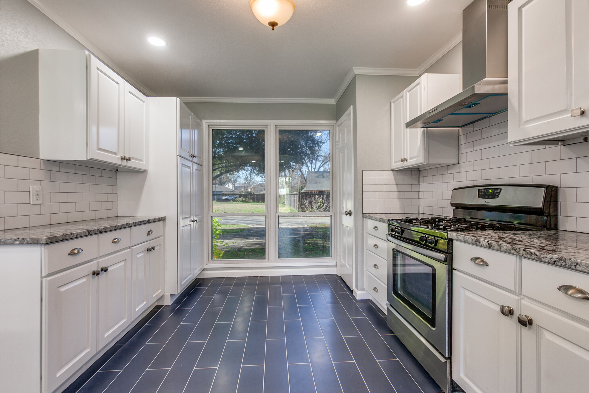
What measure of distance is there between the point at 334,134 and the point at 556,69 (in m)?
2.73

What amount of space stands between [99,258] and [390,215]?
253 cm

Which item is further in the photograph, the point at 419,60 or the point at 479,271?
the point at 419,60

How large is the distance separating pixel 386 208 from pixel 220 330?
6.84 feet

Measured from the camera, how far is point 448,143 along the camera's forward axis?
237cm

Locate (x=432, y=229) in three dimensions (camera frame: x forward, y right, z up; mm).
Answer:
(1572, 843, -199)

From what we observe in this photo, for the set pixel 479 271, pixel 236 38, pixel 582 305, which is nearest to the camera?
pixel 582 305

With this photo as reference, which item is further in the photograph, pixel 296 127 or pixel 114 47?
pixel 296 127

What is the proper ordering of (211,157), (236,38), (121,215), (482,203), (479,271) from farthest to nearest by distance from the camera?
(211,157) > (121,215) > (236,38) > (482,203) > (479,271)

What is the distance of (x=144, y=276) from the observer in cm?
231

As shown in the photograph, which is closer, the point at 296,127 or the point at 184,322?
the point at 184,322

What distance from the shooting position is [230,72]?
115 inches

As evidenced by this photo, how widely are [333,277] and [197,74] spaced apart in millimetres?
3098

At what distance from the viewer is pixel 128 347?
6.38 ft

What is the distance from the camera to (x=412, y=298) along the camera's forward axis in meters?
1.79

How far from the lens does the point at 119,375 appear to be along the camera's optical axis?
1631mm

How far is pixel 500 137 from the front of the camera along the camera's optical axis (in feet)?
6.28

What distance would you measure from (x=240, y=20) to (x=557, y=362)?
2.68 m

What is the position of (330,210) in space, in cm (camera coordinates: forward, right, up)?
(388, 55, -21)

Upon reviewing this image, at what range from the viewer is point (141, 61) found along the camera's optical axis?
267cm

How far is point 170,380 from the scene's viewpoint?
158 centimetres

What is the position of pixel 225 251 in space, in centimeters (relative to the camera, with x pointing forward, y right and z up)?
(383, -102, -82)

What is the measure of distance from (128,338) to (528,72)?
318 cm
